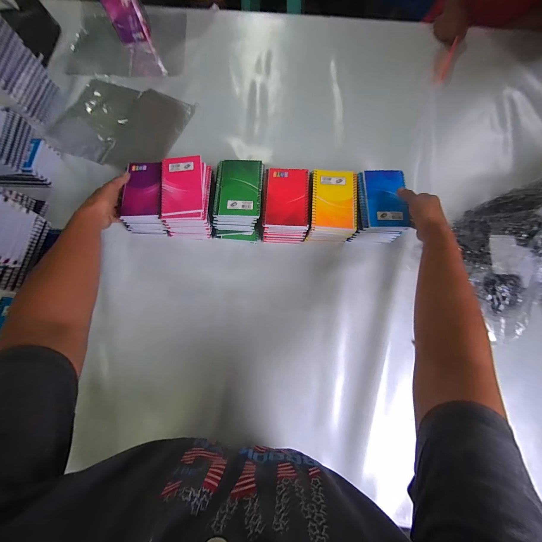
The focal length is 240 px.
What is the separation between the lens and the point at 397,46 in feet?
2.37

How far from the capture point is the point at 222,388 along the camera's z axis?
18.28 inches

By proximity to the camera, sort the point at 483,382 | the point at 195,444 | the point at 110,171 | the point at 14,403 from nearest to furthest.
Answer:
the point at 14,403, the point at 483,382, the point at 195,444, the point at 110,171

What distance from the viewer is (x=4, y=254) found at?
326 mm

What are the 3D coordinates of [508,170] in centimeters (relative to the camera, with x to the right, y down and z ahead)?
(59.8, -25.4, 59.3)

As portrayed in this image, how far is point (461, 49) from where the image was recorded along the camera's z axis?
0.69 meters

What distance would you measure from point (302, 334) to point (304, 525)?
0.29 meters

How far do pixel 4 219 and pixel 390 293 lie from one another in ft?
2.08

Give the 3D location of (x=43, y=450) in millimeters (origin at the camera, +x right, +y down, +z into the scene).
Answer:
(-187, 148, 194)

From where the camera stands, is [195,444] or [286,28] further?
[286,28]

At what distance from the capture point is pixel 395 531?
0.624ft

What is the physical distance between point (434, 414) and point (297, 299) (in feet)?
0.97

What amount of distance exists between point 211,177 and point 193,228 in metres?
0.12

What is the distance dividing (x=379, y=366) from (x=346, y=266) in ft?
0.67

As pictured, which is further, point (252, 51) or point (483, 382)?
point (252, 51)

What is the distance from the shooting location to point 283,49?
704 millimetres

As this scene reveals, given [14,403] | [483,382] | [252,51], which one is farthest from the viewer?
[252,51]

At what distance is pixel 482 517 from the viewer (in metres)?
0.17

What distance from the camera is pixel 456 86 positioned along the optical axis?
0.66 metres

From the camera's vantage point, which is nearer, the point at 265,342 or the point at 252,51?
the point at 265,342

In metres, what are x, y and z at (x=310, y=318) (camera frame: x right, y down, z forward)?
(0.081, 0.098, 0.485)

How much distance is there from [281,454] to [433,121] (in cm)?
76.9

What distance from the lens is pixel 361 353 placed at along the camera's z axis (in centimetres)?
45.4
